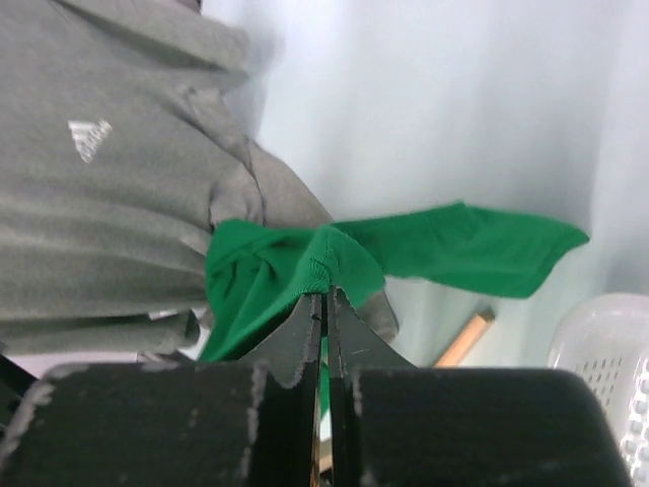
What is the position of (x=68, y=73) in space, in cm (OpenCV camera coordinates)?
(-29.3, -19.5, 44.1)

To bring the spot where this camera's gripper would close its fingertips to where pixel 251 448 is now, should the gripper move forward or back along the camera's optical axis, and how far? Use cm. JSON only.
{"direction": "back", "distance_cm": 11.6}

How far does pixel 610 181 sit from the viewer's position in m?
0.313

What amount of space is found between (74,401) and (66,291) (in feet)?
1.808

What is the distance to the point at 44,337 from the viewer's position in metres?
0.475

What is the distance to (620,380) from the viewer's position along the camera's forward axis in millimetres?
286

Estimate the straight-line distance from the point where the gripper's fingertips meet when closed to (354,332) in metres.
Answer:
0.053

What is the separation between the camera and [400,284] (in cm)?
43.5

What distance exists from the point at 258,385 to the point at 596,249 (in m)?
0.358

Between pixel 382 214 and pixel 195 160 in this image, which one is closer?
pixel 382 214

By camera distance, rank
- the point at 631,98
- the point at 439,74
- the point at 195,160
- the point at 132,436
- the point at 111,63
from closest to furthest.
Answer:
1. the point at 132,436
2. the point at 631,98
3. the point at 439,74
4. the point at 111,63
5. the point at 195,160

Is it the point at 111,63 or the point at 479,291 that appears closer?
the point at 479,291

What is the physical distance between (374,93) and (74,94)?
0.347 metres

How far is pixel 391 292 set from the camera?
441 millimetres

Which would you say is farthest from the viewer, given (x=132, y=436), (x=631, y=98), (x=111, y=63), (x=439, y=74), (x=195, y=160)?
(x=195, y=160)

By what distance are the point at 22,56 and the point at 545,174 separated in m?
0.532

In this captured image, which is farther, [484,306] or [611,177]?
[484,306]

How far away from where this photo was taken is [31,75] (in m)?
0.419

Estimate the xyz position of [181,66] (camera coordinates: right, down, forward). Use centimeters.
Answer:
(-20.1, -24.5, 53.4)

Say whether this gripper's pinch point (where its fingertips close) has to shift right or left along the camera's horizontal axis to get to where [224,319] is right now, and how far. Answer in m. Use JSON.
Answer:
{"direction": "left", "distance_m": 0.141}

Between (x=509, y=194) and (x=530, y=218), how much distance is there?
64 mm

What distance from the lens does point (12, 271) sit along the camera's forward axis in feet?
1.461

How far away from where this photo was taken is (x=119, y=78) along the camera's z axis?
18.77 inches

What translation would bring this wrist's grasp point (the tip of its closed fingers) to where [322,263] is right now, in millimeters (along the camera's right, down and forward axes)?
(-1, -10, 6)

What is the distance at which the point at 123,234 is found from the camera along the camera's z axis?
509mm

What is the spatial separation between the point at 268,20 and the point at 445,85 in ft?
1.178

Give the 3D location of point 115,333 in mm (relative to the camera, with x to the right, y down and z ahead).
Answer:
(-286, 116, 526)
